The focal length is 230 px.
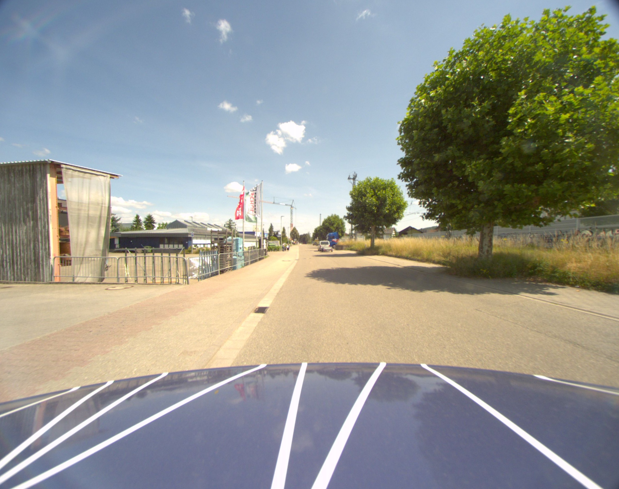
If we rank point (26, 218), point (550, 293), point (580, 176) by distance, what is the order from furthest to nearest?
point (26, 218), point (550, 293), point (580, 176)

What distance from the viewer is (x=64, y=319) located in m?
5.12

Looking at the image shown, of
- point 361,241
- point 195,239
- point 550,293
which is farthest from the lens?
point 195,239

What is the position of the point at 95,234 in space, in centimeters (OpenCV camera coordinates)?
(-967, -46, 1027)

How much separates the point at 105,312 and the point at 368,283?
332 inches

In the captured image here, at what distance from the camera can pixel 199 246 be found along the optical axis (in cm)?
4596

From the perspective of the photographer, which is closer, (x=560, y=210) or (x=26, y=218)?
(x=560, y=210)

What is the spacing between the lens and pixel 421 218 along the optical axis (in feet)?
41.4

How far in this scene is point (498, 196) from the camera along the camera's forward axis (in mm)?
7417

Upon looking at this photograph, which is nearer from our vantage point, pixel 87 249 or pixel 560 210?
pixel 560 210

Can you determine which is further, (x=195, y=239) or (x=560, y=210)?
(x=195, y=239)

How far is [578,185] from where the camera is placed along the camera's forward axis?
6.76 m

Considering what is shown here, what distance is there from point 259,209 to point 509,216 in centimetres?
2070

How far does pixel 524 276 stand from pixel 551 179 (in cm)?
396

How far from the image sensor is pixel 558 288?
763 centimetres

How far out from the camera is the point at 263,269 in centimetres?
1461

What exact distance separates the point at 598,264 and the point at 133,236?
58.9 meters

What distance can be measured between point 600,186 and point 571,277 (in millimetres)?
2887

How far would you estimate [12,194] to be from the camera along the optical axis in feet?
30.5

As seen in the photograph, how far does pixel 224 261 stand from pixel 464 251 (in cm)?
1431

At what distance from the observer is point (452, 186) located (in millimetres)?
10179

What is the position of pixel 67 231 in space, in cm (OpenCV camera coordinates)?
(-1027, -57, 964)

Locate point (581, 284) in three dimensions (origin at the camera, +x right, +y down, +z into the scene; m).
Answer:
(8.20, 1.21, 7.17)
